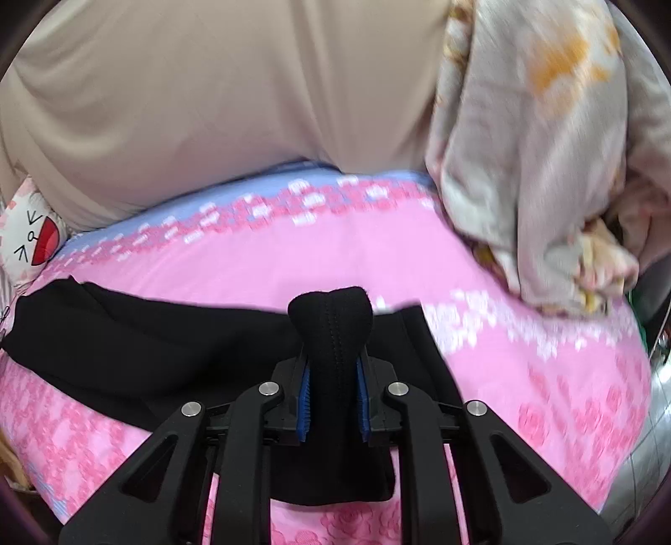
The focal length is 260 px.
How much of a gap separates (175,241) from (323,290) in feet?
0.994

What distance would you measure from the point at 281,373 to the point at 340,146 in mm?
418

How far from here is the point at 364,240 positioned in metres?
0.317

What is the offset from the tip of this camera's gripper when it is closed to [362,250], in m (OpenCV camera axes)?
(0.033, -0.062, 0.172)

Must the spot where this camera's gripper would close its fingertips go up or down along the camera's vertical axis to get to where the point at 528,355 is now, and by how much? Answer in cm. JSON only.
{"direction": "down", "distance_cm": 4.0}

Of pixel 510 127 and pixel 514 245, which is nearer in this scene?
pixel 510 127

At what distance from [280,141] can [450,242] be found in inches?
13.42

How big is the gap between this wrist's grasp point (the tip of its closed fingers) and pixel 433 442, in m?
0.082

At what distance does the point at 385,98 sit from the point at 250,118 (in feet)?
0.748

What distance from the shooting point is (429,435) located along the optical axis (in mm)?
53

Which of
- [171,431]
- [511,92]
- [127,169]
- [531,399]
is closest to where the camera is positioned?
[171,431]

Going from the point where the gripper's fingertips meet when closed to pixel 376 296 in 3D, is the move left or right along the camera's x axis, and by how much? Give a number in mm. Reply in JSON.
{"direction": "right", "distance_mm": 41}

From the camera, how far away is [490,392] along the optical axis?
150mm

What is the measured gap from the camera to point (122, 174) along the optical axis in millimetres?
388

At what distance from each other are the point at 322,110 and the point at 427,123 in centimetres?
17.7

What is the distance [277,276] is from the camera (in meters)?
0.284

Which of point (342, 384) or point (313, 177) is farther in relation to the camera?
point (313, 177)

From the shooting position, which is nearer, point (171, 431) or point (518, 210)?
point (171, 431)

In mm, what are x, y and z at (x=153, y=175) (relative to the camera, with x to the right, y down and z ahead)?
(-375, -202, 415)

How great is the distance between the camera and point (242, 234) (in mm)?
369

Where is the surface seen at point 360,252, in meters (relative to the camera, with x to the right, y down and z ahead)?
(0.032, -0.023, 0.299)

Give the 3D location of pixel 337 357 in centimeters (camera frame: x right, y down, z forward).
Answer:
(0.1, 3.2, 9.1)

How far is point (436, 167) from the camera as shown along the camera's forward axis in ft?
1.119

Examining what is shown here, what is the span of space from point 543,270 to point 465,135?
0.622ft

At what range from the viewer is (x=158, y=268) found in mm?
332

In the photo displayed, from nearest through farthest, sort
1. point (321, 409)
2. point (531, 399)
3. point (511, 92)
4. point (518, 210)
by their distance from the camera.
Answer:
point (321, 409), point (531, 399), point (511, 92), point (518, 210)

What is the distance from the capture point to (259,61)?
11.59 inches
